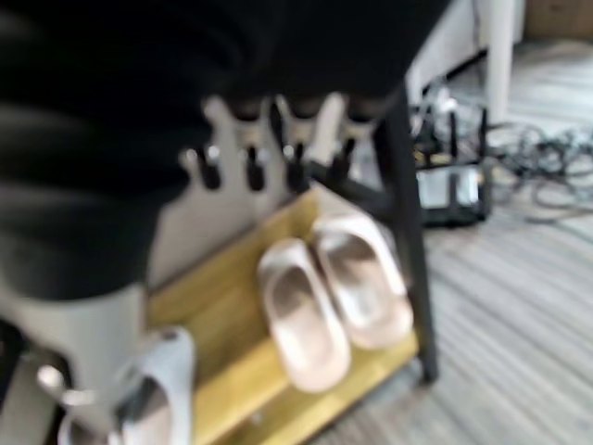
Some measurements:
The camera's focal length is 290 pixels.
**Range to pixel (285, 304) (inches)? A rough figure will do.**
16 in.

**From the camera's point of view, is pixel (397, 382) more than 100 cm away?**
No.

